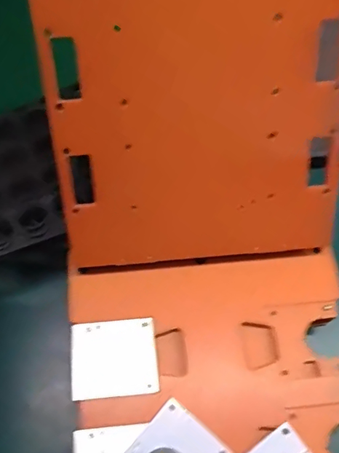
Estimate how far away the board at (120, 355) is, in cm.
28.5
